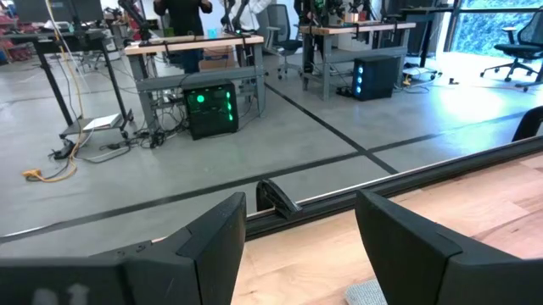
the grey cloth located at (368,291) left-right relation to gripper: Right.
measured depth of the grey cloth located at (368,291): 0.243 metres.
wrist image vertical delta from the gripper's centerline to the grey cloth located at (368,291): Down: 0.142 metres.
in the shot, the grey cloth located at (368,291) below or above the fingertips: Below.
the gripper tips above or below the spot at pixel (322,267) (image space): Above.
